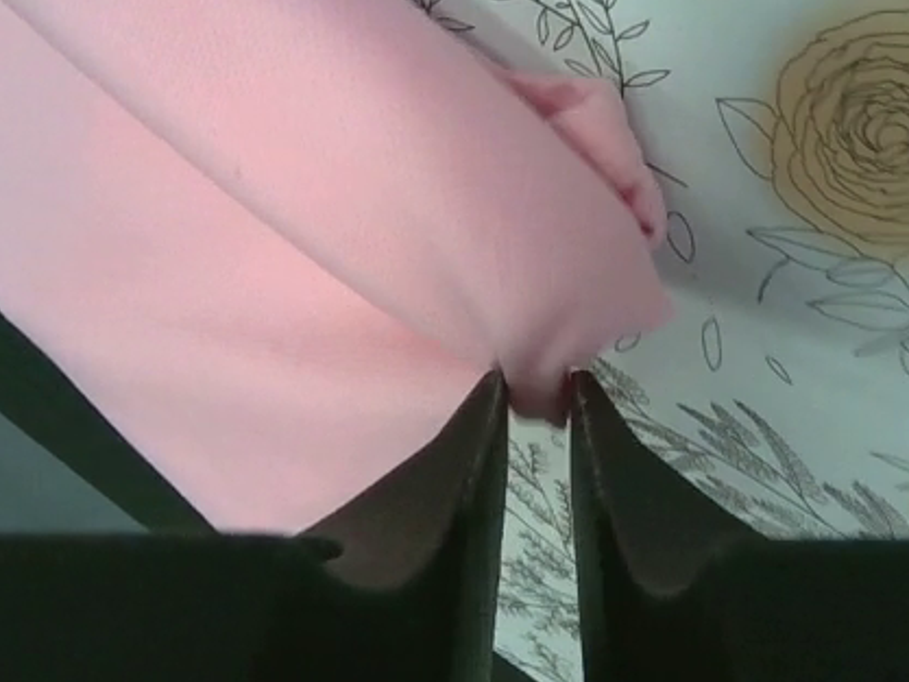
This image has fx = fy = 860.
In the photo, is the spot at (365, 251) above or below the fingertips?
In the photo, the spot at (365, 251) is above the fingertips.
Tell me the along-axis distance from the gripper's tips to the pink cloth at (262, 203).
2.6 cm ahead.
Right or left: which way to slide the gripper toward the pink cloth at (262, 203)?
Left, as far as I can tell.
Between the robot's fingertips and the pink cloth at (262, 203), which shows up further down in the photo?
The robot's fingertips are further down in the photo.
